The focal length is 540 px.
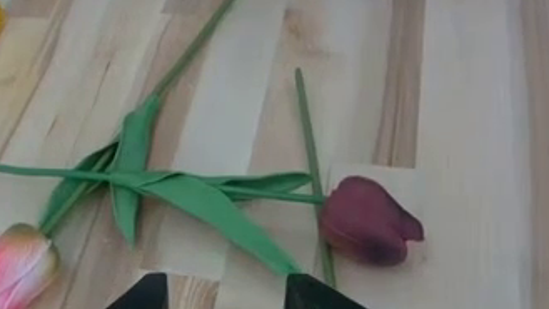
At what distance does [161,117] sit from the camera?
332 mm

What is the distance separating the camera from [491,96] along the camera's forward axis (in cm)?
32.6

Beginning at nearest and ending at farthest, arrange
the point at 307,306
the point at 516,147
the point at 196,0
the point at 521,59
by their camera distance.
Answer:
the point at 307,306
the point at 516,147
the point at 521,59
the point at 196,0

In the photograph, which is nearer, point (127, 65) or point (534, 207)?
point (534, 207)

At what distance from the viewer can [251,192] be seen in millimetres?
289

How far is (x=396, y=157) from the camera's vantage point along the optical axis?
0.305 meters

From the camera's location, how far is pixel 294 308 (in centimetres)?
9.8

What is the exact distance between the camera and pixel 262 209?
0.949 ft

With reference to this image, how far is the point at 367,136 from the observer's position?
0.314 metres

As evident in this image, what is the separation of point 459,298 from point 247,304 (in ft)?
0.315

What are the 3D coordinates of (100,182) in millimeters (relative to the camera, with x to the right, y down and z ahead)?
(-100, 16, 300)

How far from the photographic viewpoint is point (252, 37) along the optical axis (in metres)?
0.367

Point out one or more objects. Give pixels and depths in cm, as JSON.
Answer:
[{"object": "pink-headed tulip", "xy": [17, 269], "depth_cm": 24.1}, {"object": "dark red tulip", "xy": [371, 219], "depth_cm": 25.3}]

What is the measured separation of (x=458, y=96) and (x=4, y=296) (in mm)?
266

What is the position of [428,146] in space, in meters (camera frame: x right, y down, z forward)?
(0.080, -0.003, 0.308)

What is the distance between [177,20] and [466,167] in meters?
0.211

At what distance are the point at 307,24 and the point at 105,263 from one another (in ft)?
0.666

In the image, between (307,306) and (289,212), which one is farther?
(289,212)
